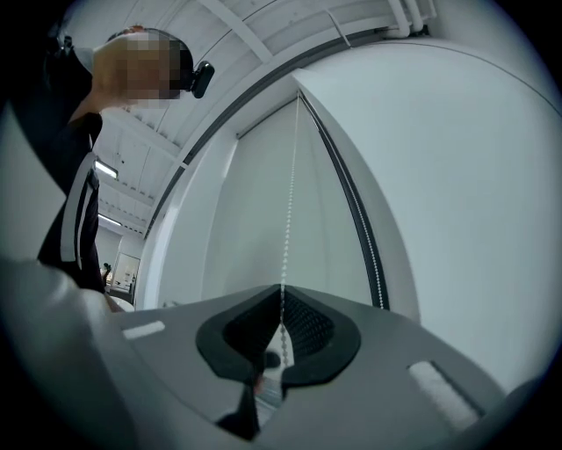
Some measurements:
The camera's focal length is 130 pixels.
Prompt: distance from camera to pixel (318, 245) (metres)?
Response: 0.373 m

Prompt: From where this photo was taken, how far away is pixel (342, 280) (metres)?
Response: 0.303 m

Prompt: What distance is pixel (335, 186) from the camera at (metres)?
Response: 0.409 m

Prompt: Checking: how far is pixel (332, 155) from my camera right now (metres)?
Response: 0.462 m

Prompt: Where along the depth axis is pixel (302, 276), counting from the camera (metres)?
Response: 0.363 m

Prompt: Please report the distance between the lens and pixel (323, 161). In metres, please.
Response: 0.474 m

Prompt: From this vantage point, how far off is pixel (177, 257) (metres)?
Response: 0.512 m

